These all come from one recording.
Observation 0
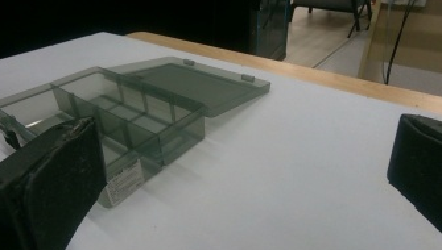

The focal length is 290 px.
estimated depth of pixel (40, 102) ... 34 cm
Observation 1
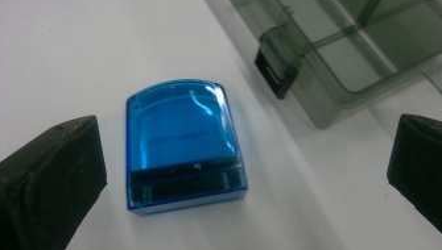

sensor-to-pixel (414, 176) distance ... 7 cm
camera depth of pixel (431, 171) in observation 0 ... 7 cm
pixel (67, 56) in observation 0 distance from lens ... 59 cm
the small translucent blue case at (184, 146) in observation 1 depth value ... 13 cm
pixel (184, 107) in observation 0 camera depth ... 31 cm
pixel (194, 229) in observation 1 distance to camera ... 13 cm
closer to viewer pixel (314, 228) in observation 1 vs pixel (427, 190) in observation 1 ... pixel (427, 190) in observation 1
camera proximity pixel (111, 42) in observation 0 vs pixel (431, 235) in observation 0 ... pixel (431, 235) in observation 0
